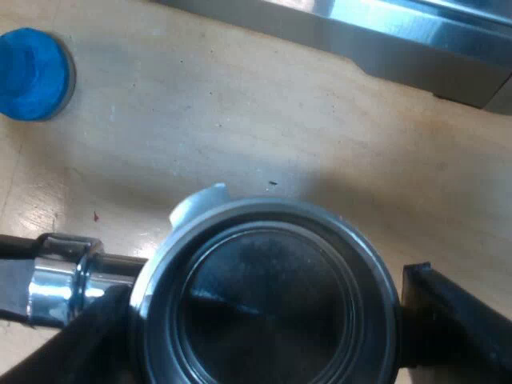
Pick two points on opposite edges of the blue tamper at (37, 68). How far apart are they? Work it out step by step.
True size ≈ 4.9 cm
Edge pixels: (37, 121), (38, 30)
Apparent size = √((38 - 37)² + (121 - 30)²) = 91 px
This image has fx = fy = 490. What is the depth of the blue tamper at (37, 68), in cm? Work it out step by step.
Depth = focal length · true size / apparent size = 490 · 4.9 / 91 = 26.4 cm
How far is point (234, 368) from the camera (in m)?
0.116
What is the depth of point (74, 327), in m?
0.086
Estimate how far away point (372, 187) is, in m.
0.251
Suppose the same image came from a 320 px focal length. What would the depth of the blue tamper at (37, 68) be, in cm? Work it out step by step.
Depth = focal length · true size / apparent size = 320 · 4.9 / 91 = 17.2 cm
